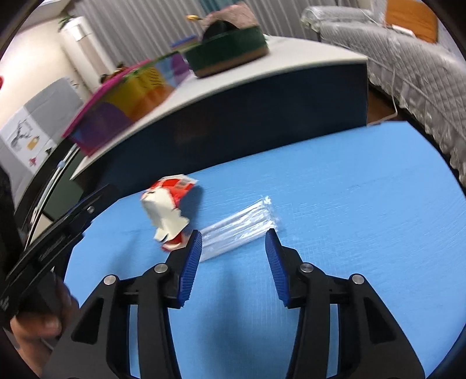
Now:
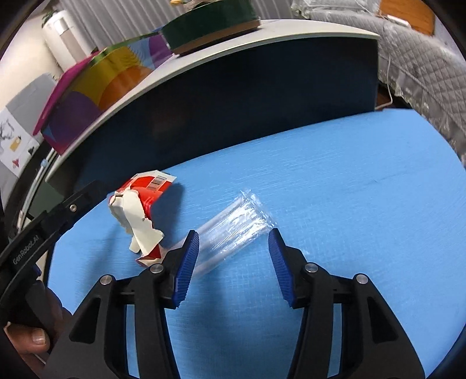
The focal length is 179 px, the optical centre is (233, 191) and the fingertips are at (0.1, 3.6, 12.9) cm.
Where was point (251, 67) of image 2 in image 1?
[261, 93]
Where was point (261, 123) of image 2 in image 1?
[271, 138]
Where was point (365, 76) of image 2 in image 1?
[359, 96]
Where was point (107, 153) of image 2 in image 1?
[135, 158]
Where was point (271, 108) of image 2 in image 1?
[278, 125]
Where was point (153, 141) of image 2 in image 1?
[178, 150]
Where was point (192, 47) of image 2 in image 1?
[211, 72]
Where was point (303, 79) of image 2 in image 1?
[305, 102]
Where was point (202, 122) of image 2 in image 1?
[220, 136]
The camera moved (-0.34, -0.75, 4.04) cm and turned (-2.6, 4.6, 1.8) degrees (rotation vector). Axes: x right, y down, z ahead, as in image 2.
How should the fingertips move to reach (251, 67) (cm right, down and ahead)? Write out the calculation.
Same point in image 1: (261, 93)
Lens distortion: too large to triangulate
Depth by eye ≈ 13.2 cm
Right of the camera ≈ 1.6 cm
Down from the camera ≈ -11.1 cm
Offset = (right, down, depth) - fingertips = (1.6, -11.1, 13.2) - (0.1, 3.6, 12.9) = (1.5, -14.7, 0.3) cm
Between the fingers? no
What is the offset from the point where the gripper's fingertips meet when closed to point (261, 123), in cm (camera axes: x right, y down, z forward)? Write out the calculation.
Same point in image 1: (271, 138)
Lens distortion: small
Without the rotation = (271, 138) rotated by (2.6, -4.6, -1.8) degrees = (255, 129)
Shift in x = 255 - 261 = -6 px, too small to triangulate
Depth by eye ≈ 18.2 cm
Right of the camera ≈ 3.1 cm
Down from the camera ≈ -7.3 cm
Offset = (right, down, depth) - fingertips = (3.1, -7.3, 18.2) - (0.1, 3.6, 12.9) = (3.0, -10.9, 5.3) cm
Between the fingers? no
